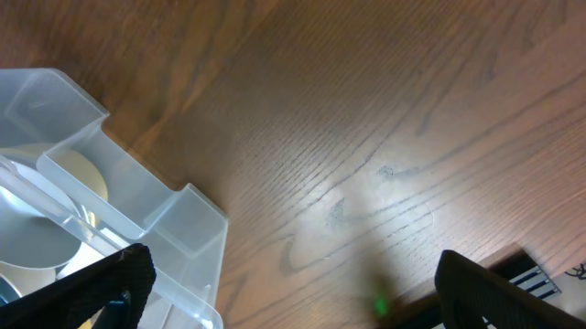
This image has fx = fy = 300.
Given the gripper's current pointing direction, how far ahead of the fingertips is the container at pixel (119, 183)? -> 20.9 cm
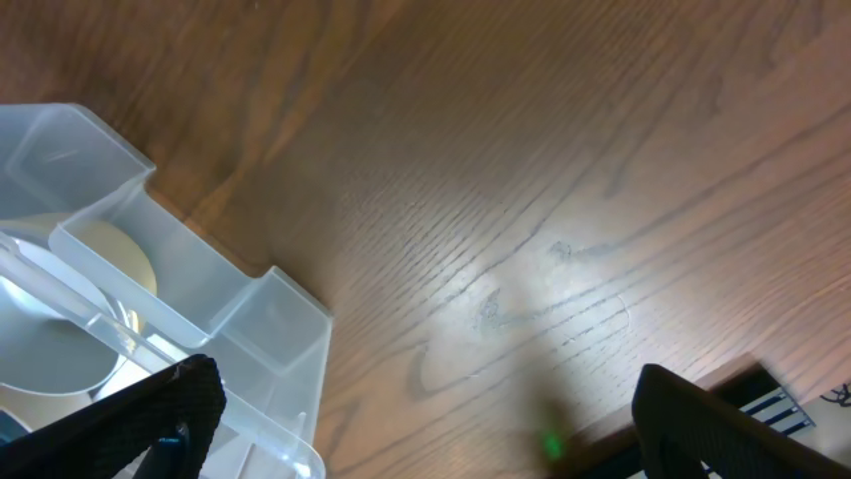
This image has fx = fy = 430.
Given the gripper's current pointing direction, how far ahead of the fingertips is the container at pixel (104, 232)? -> 19.0 cm
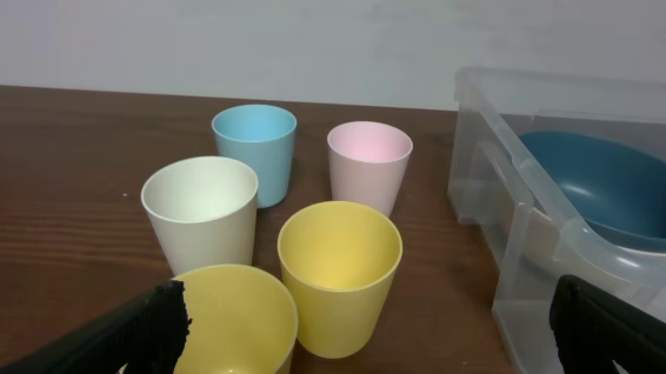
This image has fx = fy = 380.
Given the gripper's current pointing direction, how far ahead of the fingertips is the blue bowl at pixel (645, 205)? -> 22.6 cm
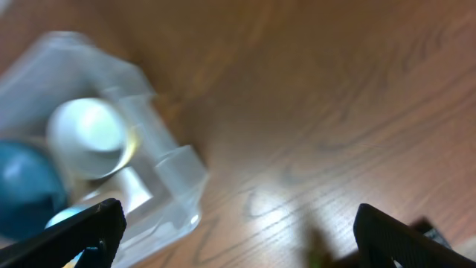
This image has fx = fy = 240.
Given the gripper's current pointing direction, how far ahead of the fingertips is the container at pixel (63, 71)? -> 24.3 cm
